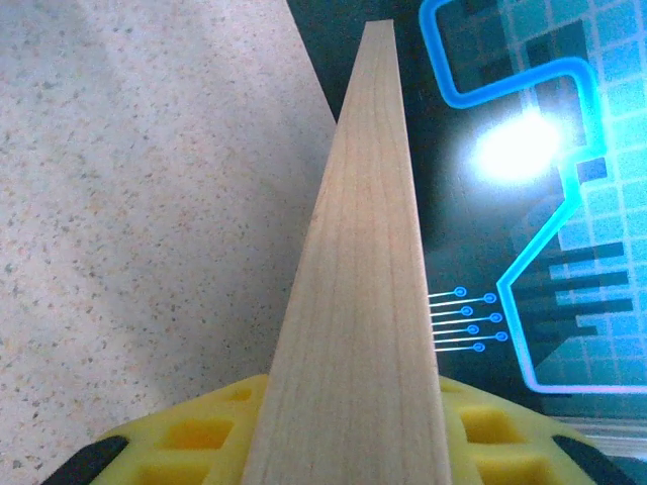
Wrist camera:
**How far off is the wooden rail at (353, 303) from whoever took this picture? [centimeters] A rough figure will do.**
8 centimeters

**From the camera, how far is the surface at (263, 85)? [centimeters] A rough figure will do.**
41 centimeters

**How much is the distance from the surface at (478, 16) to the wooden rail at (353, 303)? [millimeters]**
472 millimeters

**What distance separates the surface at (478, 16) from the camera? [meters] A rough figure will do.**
0.43 meters

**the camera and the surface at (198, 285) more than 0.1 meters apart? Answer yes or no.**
Yes

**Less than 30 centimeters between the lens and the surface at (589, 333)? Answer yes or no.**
No

